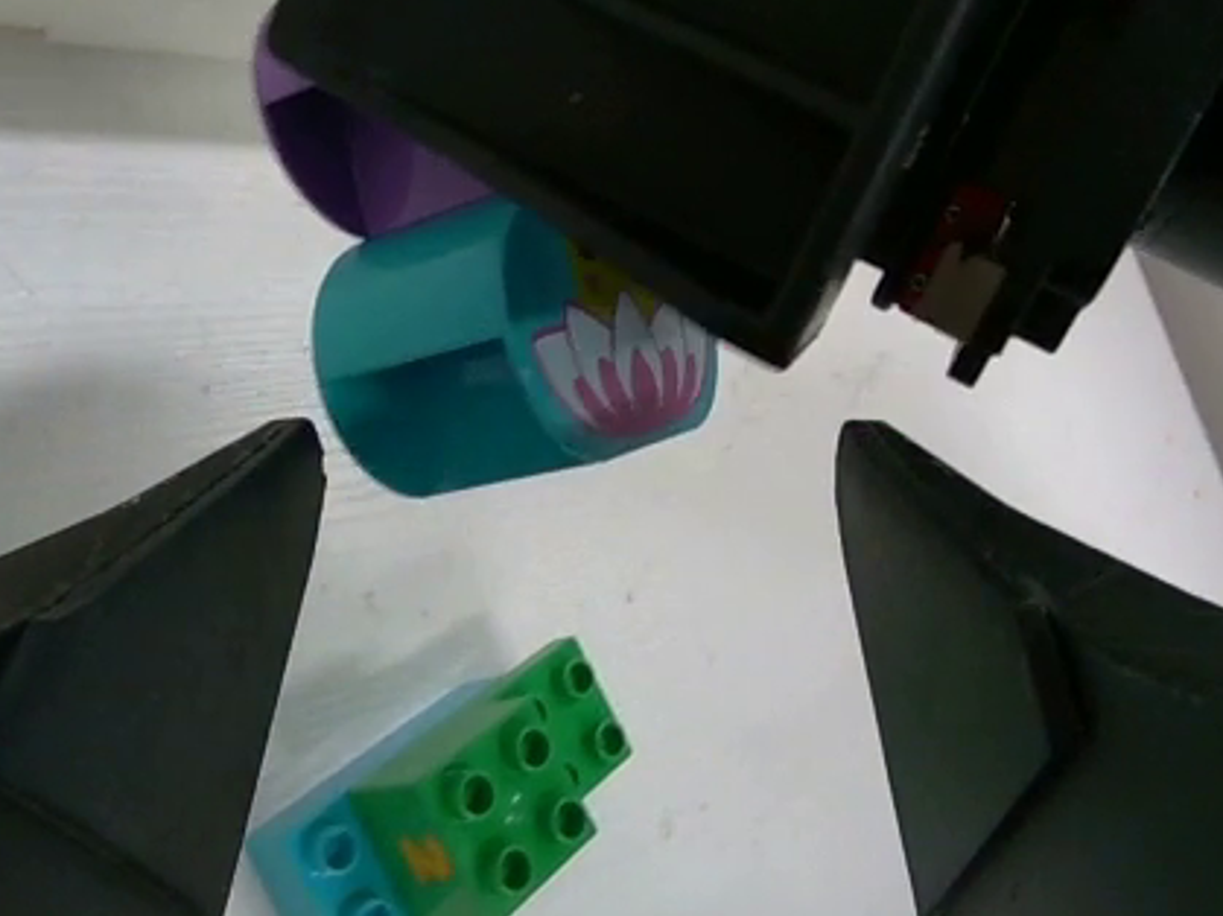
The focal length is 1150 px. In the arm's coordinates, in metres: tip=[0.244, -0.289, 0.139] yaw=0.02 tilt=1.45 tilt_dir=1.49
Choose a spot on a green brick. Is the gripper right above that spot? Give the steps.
Green brick: pixel (471, 815)
Going straight down, the gripper lands at: (592, 443)
Offset right in the image ~ 0.041 m, after correcting for the viewing angle (in raw pixels, the point is left of the landing spot)
Offset up in the image ~ -0.035 m
Image right, in the arm's axes = (cos(yaw), sin(yaw)) = (cos(0.02), sin(0.02)) = (1.000, 0.020)
Image up, in the arm's axes = (-sin(yaw), cos(yaw)) = (-0.020, 1.000)
Move = offset right * image right + offset up * image up = 0.041 * (1.000, 0.020) + (-0.035) * (-0.020, 1.000) = (0.042, -0.034) m
Goal = tip + move = (0.244, -0.289) + (0.042, -0.034) = (0.286, -0.323) m
Length of the move = sqrt(0.042**2 + (-0.034)**2) = 0.054 m
Lined up (within 0.02 m)? 0.054 >= 0.02, so no
